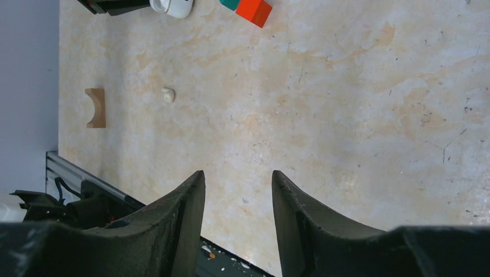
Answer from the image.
Along the approach axis only, how far from the fingertips to the small orange-red cube at (251, 12) in centimetres? Measured along the approach axis, the fingertips are short of the small orange-red cube at (251, 12) by 19.4 cm.
The small orange-red cube at (251, 12) sits on which side of the fingers, left or right? Horizontally, the small orange-red cube at (251, 12) is offset from the gripper to the right.
